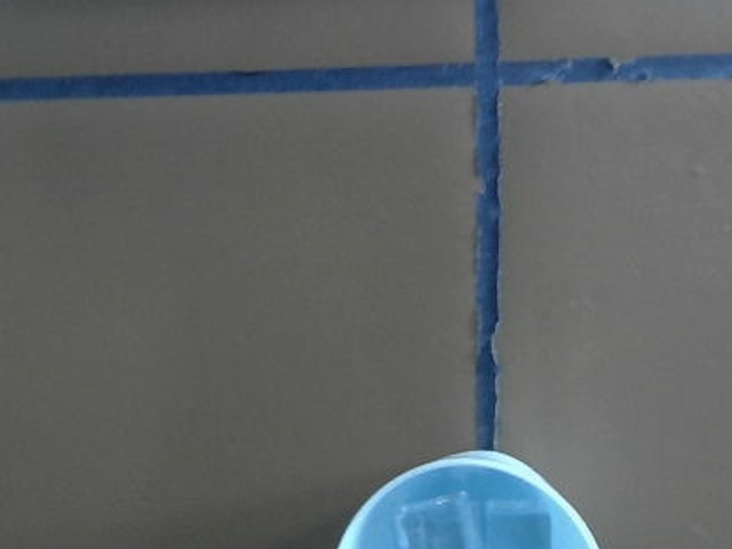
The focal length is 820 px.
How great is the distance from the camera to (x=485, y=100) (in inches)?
12.51

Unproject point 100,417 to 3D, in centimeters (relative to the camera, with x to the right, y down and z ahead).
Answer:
(-10.4, 5.6, 34.1)

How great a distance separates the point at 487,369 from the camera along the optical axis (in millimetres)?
313

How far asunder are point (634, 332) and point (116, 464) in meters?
0.207

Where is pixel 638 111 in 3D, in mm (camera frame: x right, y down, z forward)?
(105, -63, 306)

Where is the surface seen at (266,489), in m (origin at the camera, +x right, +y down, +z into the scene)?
(-0.038, 0.082, 0.326)

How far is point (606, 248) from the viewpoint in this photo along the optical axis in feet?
1.005

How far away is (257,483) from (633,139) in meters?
0.196

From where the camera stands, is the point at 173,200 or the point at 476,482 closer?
the point at 476,482

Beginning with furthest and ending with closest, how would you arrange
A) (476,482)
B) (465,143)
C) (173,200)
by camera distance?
(173,200) > (465,143) > (476,482)

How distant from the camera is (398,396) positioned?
0.319m

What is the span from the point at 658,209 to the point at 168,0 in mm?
216

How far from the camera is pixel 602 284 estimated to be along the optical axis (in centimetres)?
30.6

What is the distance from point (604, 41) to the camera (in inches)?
12.20

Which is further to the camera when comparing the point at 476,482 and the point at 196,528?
the point at 196,528

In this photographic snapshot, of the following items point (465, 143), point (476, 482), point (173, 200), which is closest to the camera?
point (476, 482)

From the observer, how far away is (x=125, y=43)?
0.347 metres

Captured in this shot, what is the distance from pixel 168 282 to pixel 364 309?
0.080 meters

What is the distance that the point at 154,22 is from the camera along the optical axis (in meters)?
0.345

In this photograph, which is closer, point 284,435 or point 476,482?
point 476,482

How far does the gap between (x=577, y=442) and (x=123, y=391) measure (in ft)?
0.584

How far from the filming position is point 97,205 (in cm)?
34.6
